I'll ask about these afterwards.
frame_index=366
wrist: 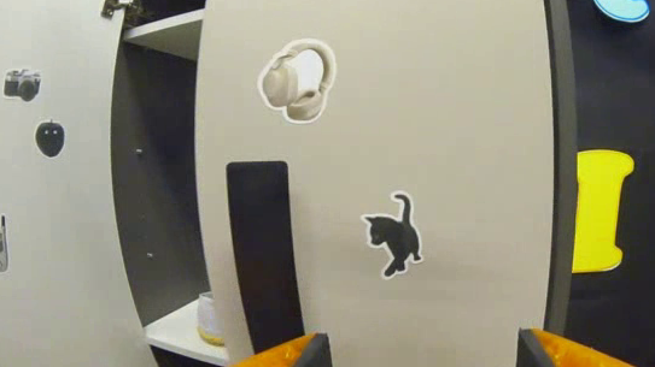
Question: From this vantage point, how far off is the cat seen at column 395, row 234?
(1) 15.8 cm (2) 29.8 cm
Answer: 2

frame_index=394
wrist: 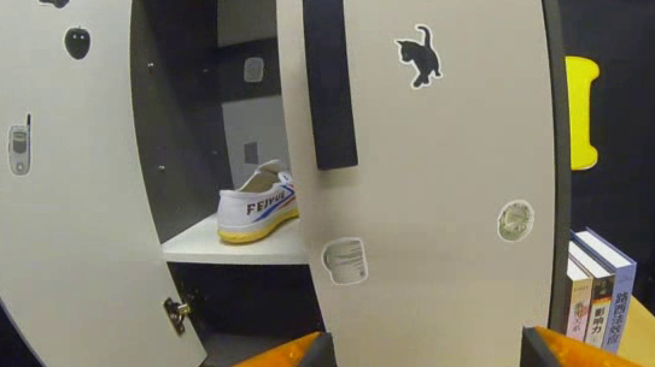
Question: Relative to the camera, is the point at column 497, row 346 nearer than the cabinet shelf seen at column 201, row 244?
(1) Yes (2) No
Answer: 1

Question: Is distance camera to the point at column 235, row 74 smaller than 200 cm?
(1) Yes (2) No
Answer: 1

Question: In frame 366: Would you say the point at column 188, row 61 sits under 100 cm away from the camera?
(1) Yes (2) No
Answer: 1

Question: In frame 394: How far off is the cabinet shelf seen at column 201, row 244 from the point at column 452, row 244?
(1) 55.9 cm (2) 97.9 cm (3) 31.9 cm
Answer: 3

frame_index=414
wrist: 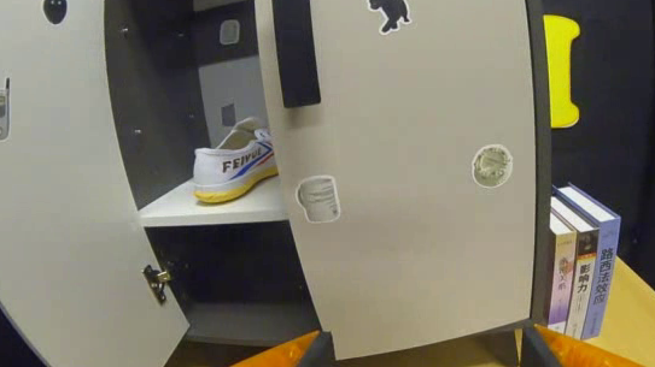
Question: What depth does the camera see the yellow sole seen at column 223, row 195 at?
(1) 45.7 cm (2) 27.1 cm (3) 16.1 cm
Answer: 1

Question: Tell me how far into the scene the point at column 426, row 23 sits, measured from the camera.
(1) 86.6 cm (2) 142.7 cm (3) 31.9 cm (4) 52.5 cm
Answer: 3

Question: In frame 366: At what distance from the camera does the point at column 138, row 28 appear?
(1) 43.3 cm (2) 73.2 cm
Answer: 1

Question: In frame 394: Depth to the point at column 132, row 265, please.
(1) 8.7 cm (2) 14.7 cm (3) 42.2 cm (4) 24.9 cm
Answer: 3

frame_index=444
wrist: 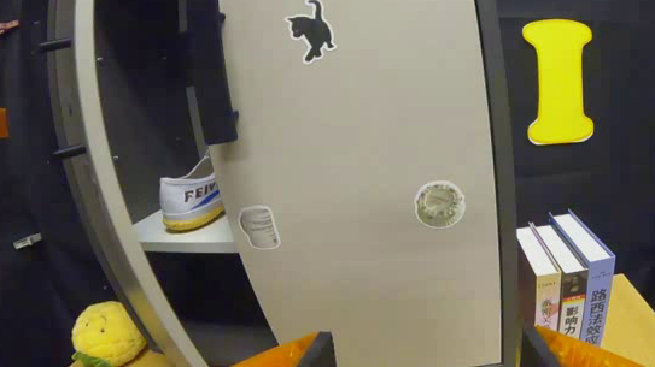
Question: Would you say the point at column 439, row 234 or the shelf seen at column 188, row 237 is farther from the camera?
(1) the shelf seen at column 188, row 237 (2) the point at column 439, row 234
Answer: 1

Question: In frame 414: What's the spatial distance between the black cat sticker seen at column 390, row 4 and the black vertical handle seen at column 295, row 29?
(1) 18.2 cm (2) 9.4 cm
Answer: 2

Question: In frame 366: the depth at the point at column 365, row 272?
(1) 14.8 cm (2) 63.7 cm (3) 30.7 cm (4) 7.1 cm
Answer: 3

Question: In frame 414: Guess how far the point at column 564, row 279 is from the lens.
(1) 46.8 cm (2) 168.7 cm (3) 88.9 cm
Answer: 1

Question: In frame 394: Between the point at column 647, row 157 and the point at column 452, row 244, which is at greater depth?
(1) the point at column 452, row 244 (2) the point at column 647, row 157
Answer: 2

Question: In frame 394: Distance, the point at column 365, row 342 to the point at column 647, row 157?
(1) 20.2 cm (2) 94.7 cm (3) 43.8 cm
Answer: 2

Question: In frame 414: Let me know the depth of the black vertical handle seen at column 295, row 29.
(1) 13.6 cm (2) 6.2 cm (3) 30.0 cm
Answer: 3

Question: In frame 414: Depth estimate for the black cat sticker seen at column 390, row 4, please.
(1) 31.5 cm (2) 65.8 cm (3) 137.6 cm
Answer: 1

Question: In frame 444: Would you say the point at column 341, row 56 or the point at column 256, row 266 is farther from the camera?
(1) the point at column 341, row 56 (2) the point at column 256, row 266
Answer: 2

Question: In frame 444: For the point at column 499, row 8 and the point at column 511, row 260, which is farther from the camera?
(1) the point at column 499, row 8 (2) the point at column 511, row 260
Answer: 1

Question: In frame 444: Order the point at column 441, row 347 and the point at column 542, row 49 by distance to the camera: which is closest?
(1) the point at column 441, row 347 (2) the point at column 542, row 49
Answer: 1

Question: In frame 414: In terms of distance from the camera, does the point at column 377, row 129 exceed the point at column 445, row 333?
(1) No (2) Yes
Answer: 1

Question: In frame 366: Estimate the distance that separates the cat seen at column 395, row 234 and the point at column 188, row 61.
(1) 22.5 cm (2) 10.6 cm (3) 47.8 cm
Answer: 3

